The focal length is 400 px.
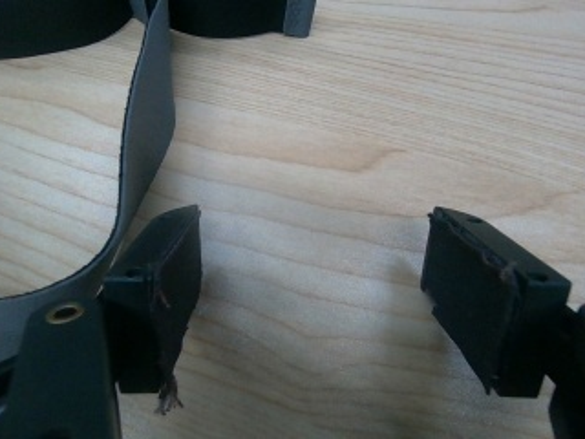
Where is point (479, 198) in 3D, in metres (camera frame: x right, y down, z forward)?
(0.058, -0.007, 0.126)

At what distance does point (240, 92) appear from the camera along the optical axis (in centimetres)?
14.3

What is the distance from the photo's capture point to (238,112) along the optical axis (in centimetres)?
13.8

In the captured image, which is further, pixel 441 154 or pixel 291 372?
pixel 441 154

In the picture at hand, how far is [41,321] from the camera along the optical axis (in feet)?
0.20

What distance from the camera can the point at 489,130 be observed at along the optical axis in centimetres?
13.9

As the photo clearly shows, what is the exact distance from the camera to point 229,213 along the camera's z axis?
119 millimetres

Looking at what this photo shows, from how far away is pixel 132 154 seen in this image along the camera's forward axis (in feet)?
0.30

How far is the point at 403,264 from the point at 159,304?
7.2 centimetres

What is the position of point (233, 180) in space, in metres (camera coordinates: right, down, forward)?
(-0.019, -0.012, 0.125)

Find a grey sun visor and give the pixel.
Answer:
[147,119]

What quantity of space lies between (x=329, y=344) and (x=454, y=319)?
0.03m

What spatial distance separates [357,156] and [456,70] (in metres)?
0.06

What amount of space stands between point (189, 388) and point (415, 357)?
57mm

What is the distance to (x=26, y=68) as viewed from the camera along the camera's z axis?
14.5 cm

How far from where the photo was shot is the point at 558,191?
12.9 cm

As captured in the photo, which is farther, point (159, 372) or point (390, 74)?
point (390, 74)

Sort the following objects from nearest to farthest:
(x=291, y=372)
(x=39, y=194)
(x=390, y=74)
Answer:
(x=291, y=372) < (x=39, y=194) < (x=390, y=74)
